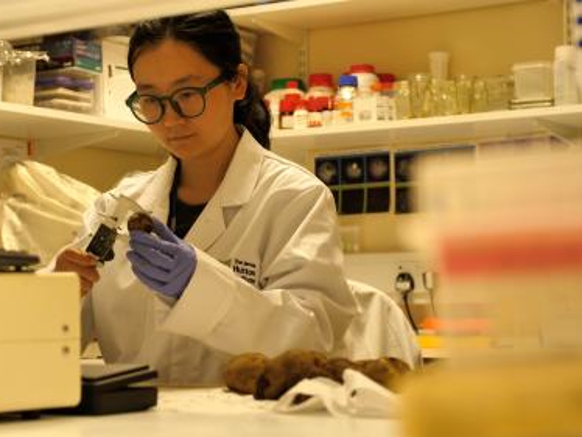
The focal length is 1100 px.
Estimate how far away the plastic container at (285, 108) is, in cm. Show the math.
Edge pixels: (288, 79), (288, 129)
Real size ~ 17.4 cm
Size in pixels = 129 - 79 = 50 px
Distance = focal length * real size / size in pixels = 1100 * 17.4 / 50 = 382.8 cm
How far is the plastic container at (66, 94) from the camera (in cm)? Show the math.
Edge pixels: (34, 88), (98, 96)
Real size ~ 19.7 cm
Size in pixels = sqrt((98 - 34)**2 + (96 - 88)**2) = 64 px
Distance = focal length * real size / size in pixels = 1100 * 19.7 / 64 = 338.6 cm
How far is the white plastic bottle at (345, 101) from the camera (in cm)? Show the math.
Edge pixels: (347, 73), (343, 122)
Real size ~ 16.3 cm
Size in pixels = sqrt((347 - 343)**2 + (122 - 73)**2) = 49 px
Distance = focal length * real size / size in pixels = 1100 * 16.3 / 49 = 365.9 cm
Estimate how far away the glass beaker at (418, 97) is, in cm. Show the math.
Edge pixels: (420, 73), (420, 117)
Real size ~ 14.3 cm
Size in pixels = 117 - 73 = 44 px
Distance = focal length * real size / size in pixels = 1100 * 14.3 / 44 = 357.5 cm
